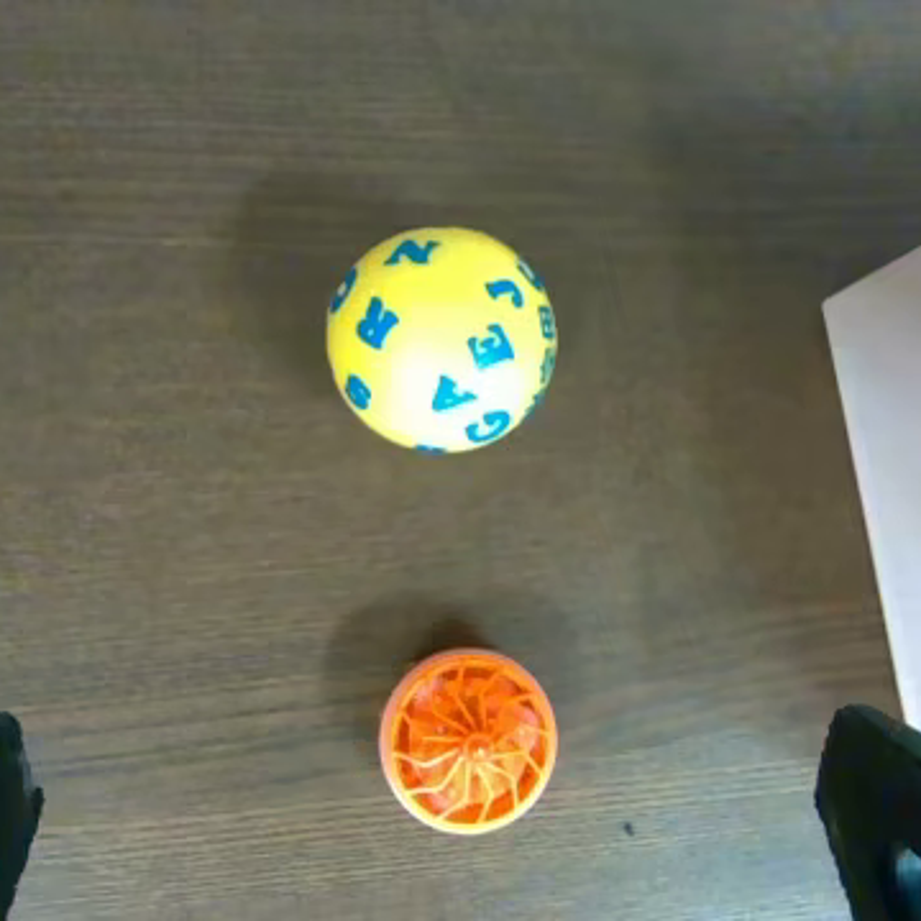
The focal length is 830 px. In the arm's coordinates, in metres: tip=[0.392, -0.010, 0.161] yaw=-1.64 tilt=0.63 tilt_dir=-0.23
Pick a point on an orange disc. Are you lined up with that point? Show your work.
Orange disc: pixel (469, 725)
Spot straight below the gripper: (369, 659)
Error right in the image ≈ 0.028 m
Error up in the image ≈ -0.016 m
Image right, in the arm's axes = (cos(yaw), sin(yaw)) = (cos(-1.64), sin(-1.64)) = (-0.069, -0.998)
Image up, in the arm's axes = (-sin(yaw), cos(yaw)) = (0.998, -0.069)
Move = error right * image right + error up * image up = 0.028 * (-0.069, -0.998) + (-0.016) * (0.998, -0.069) = (-0.018, -0.027) m
Goal = tip + move = (0.392, -0.010) + (-0.018, -0.027) = (0.374, -0.037) m
Length of the move = sqrt((-0.018)^2 + (-0.027)^2) = 0.032 m
Lined up (within 0.02 m)? 0.032 >= 0.02, so no
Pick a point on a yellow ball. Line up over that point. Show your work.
Yellow ball: pixel (441, 308)
Spot straight below the gripper: (369, 659)
Error right in the image ≈ 0.014 m
Error up in the image ≈ 0.093 m
Image right, in the arm's axes = (cos(yaw), sin(yaw)) = (cos(-1.64), sin(-1.64)) = (-0.069, -0.998)
Image up, in the arm's axes = (-sin(yaw), cos(yaw)) = (0.998, -0.069)
Move = error right * image right + error up * image up = 0.014 * (-0.069, -0.998) + 0.093 * (0.998, -0.069) = (0.092, -0.020) m
Goal = tip + move = (0.392, -0.010) + (0.092, -0.020) = (0.484, -0.030) m
Length of the move = sqrt(0.092^2 + (-0.020)^2) = 0.094 m
Lined up before moving (within 0.02 m)? 0.094 >= 0.02, so no
